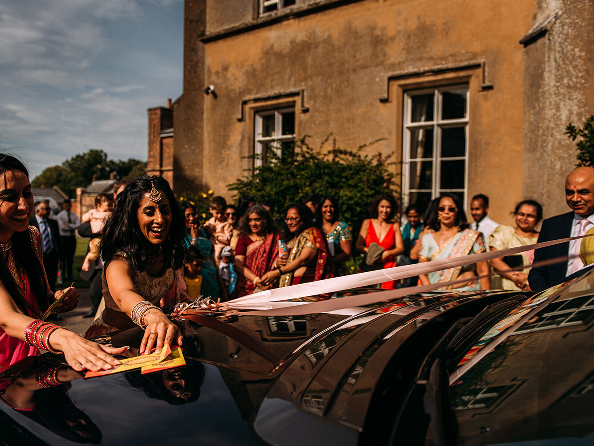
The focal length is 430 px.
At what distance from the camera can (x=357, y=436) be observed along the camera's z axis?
3.23 ft

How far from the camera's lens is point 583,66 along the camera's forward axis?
5.92 m

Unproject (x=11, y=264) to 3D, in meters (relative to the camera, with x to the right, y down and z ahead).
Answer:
(-1.36, 0.20, 2.00)

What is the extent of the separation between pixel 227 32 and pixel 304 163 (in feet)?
12.9

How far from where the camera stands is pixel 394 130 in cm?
828

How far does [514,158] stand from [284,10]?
5.66 metres

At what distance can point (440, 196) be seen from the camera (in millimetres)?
4553

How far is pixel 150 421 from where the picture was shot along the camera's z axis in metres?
1.14

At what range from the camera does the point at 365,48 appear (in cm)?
850

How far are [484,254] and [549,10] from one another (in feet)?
20.9

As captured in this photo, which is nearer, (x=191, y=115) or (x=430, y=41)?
(x=430, y=41)

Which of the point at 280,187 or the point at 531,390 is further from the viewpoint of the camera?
the point at 280,187

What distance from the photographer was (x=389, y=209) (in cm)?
584

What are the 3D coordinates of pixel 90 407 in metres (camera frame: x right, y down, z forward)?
(-0.59, 0.53, 1.21)

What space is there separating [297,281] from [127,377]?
3285 mm

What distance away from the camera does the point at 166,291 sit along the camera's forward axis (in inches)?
94.9

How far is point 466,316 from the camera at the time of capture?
5.92 feet

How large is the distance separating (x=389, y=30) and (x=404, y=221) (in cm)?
366

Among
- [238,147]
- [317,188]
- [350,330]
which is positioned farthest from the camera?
[238,147]

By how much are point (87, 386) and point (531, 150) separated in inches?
280

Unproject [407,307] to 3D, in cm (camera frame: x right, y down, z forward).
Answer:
(47, 36, 185)

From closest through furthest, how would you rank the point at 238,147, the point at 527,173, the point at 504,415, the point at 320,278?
the point at 504,415, the point at 320,278, the point at 527,173, the point at 238,147

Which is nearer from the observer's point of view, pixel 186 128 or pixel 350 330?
pixel 350 330
